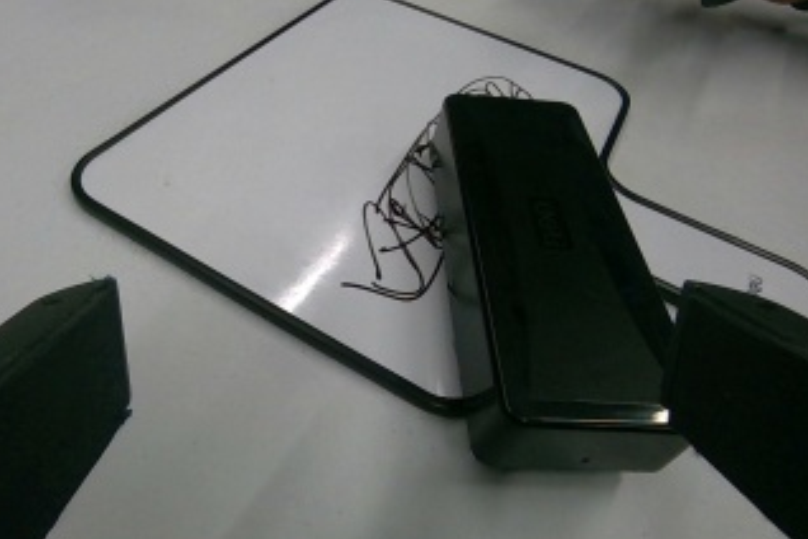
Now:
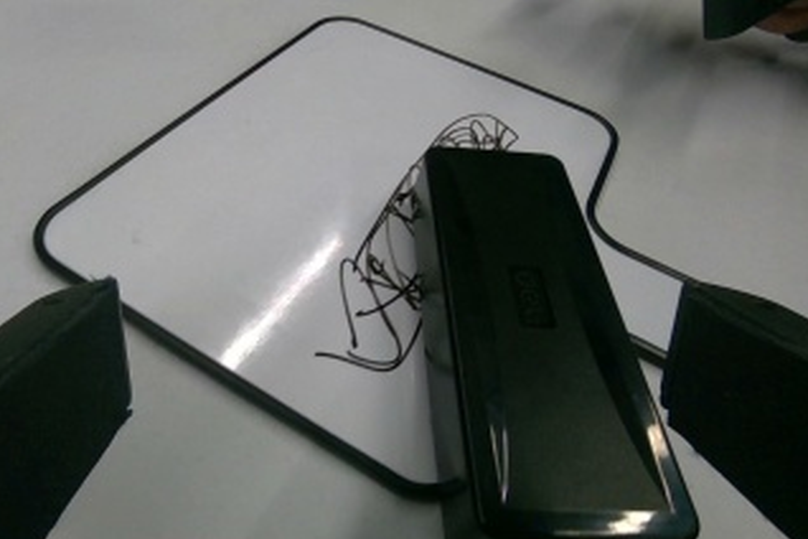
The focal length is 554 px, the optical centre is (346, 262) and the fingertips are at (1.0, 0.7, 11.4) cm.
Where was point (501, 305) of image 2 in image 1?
[522, 230]
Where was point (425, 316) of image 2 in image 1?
[446, 252]
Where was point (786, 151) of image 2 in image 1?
[795, 114]
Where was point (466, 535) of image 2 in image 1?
[493, 432]
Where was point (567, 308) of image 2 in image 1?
[584, 233]
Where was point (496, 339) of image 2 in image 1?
[517, 257]
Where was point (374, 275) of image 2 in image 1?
[396, 217]
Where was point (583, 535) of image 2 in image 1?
[602, 423]
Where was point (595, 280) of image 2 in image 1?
[611, 211]
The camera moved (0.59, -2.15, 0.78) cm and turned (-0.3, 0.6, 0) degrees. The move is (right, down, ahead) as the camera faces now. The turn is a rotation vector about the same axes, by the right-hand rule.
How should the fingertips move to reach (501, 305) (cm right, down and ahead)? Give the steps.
In image 1: (522, 230)
Lens distortion: small
Without the rotation = (522, 230) rotated by (0.3, -0.6, 0) degrees = (516, 227)
Shift in y = 227 - 305 = -78 px
Pixels from centre = 227 - 262 = -35 px
Depth = (focal length * move down - pixels from centre * move ahead) / shift = (554 * (-2.15) - (-35) * 0.78) / (-78) = (-1191.1 - (-27.3)) / (-78) = -1163.8 / (-78) = 14.9 cm
Right of the camera = (x - centre x) * depth / focal length = (501 - 346) * 14.9 / 554 = 4.2 cm
Down from the camera = (y - centre y) * depth / focal length = (305 - 262) * 14.9 / 554 = 1.2 cm
From the fingertips = (right, down, depth) - fingertips = (4.2, 1.2, 14.9) - (1.0, 0.7, 11.4) = (3.2, 0.5, 3.5) cm
Would closing now pinch that exact spot? no
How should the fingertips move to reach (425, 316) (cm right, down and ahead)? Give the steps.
In image 1: (446, 252)
Lens distortion: small
Without the rotation = (446, 252) rotated by (0.3, -0.6, 0) degrees = (440, 249)
Shift in y = 249 - 316 = -67 px
Pixels from centre = 249 - 262 = -13 px
Depth = (focal length * move down - pixels from centre * move ahead) / shift = (554 * (-2.15) - (-13) * 0.78) / (-67) = (-1191.1 - (-10.14)) / (-67) = -1180.96 / (-67) = 17.6 cm
Right of the camera = (x - centre x) * depth / focal length = (425 - 346) * 17.6 / 554 = 2.5 cm
Down from the camera = (y - centre y) * depth / focal length = (316 - 262) * 17.6 / 554 = 1.7 cm
From the fingertips = (right, down, depth) - fingertips = (2.5, 1.7, 17.6) - (1.0, 0.7, 11.4) = (1.5, 1.0, 6.2) cm
Would closing now pinch that exact spot? no
